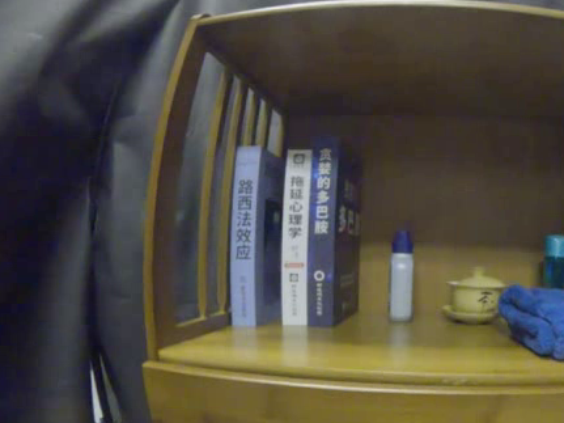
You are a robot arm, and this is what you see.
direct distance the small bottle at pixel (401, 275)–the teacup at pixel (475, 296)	4.2 inches.
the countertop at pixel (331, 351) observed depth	15.3 inches.
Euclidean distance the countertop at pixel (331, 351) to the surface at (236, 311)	6.8 inches.
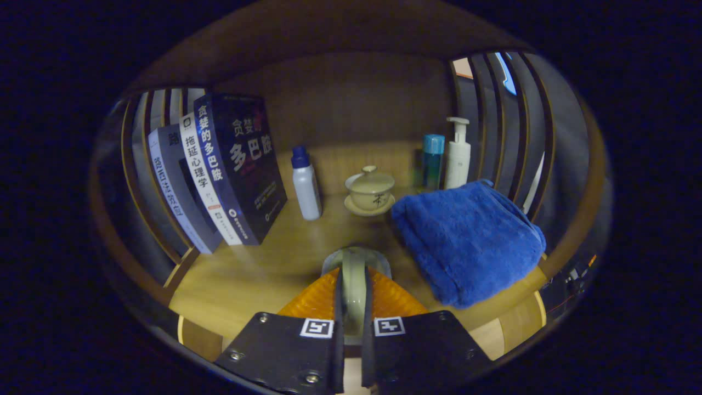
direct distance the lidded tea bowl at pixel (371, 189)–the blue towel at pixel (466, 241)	6.2 inches.
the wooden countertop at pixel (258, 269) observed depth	8.0 inches.
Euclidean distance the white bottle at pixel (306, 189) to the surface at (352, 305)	8.3 inches.
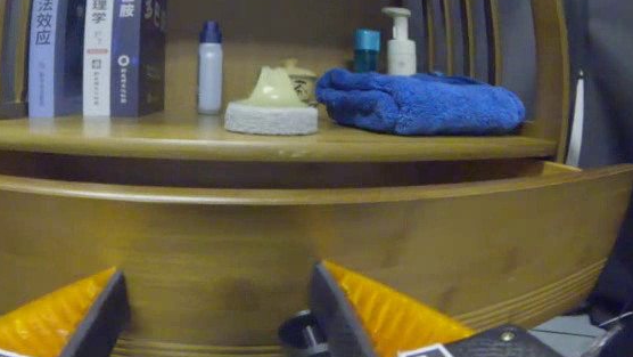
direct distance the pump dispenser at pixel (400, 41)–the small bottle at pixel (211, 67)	11.0 inches.
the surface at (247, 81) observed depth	21.8 inches.
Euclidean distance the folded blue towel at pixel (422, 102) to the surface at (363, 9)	14.8 inches.
